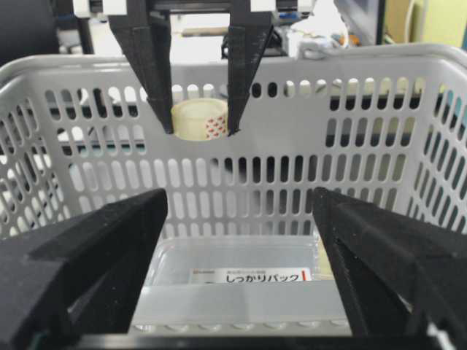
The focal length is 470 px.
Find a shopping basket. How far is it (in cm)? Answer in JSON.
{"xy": [379, 131], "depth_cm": 37.5}
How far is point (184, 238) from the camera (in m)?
0.436
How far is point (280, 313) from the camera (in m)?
0.241
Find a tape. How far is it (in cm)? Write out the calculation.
Pixel: (198, 119)
Endpoints: (172, 119), (226, 119)
Span in pixels = 226 − 172 = 54 px
Physical span ≈ 3.0 cm
Distance from the camera = focal length × physical span / span in pixels = 470 × 3.0 / 54 = 26.1 cm
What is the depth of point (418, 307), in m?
0.089
